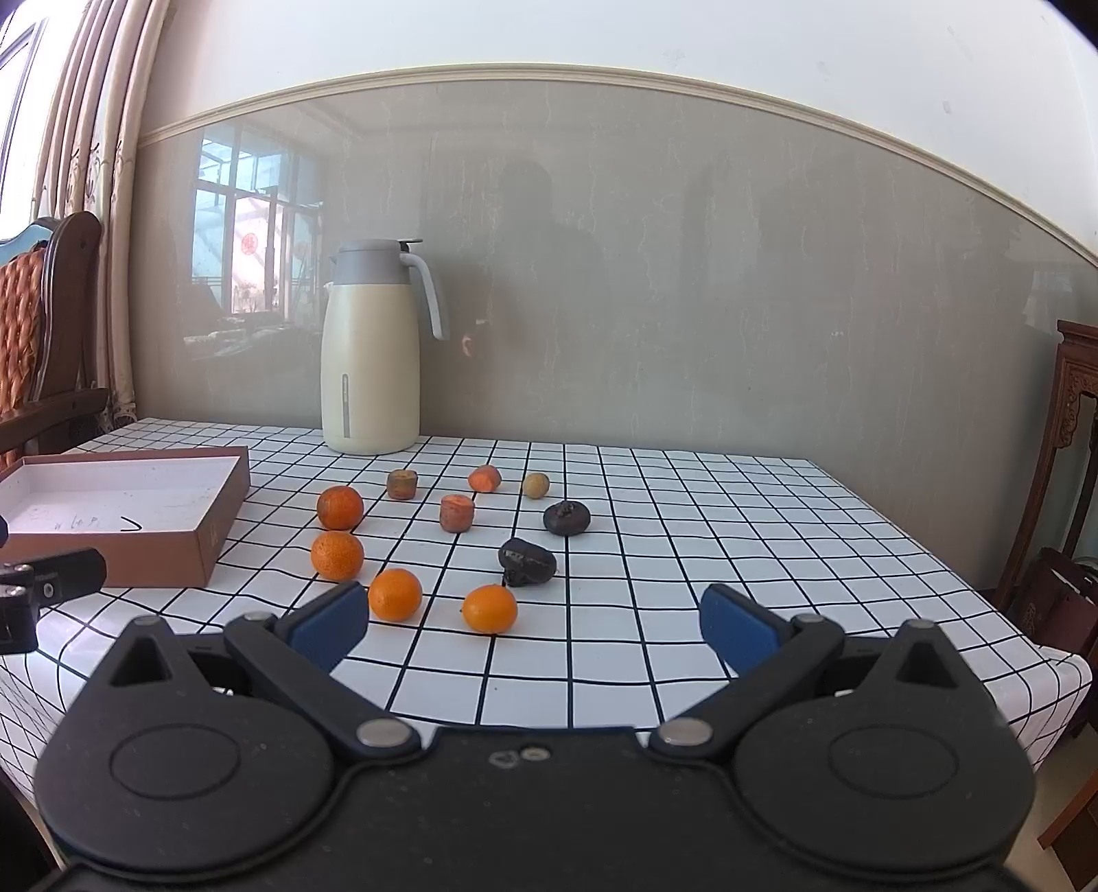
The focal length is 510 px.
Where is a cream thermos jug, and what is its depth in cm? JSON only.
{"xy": [371, 329], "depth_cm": 58.4}
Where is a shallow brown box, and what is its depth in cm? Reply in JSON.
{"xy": [158, 512], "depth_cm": 40.7}
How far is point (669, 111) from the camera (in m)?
0.599
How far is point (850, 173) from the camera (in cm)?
60.1
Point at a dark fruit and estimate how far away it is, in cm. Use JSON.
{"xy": [528, 565], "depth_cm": 35.5}
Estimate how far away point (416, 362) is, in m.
0.642
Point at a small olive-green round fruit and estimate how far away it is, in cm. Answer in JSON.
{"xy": [535, 484], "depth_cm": 52.2}
